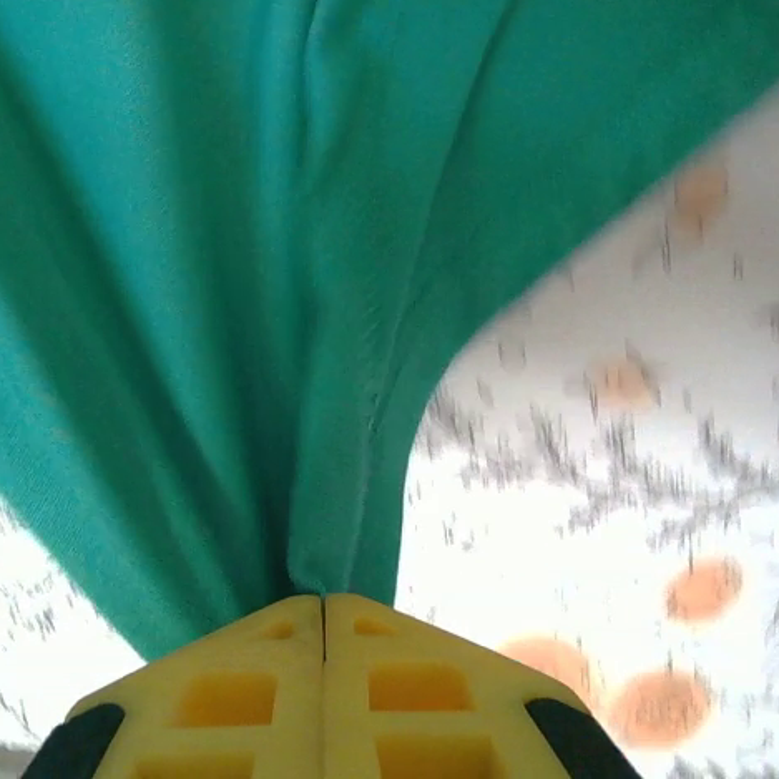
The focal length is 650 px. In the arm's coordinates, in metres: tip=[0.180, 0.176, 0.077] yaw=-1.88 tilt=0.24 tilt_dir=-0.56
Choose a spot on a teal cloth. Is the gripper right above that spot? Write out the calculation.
Teal cloth: pixel (173, 238)
Where the gripper would land: (306, 509)
Error right in the picture ≈ -0.026 m
Error up in the picture ≈ 0.056 m
Picture right, in the arm's axes = (cos(yaw), sin(yaw)) = (cos(-1.88), sin(-1.88)) = (-0.304, -0.953)
Picture up, in the arm's axes = (-sin(yaw), cos(yaw)) = (0.953, -0.304)
Move = error right · picture right + error up · picture up = -0.026 · (-0.304, -0.953) + 0.056 · (0.953, -0.304) = (0.061, 0.008) m
Target = tip + move = (0.180, 0.176) + (0.061, 0.008) = (0.241, 0.184) m
Length of the move = √(0.061² + 0.008²) = 0.062 m
Lined up (within 0.02 m)? 0.062 ≥ 0.02, so no
